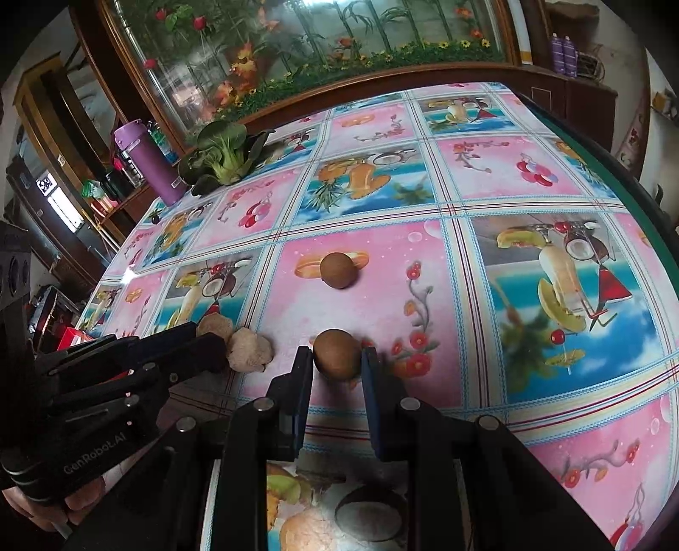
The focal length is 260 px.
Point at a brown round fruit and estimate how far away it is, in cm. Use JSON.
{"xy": [335, 349], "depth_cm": 11.7}
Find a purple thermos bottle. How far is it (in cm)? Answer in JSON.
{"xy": [149, 155], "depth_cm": 37.7}
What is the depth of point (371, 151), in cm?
27.8
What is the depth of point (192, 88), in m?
0.917
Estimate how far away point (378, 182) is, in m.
0.228
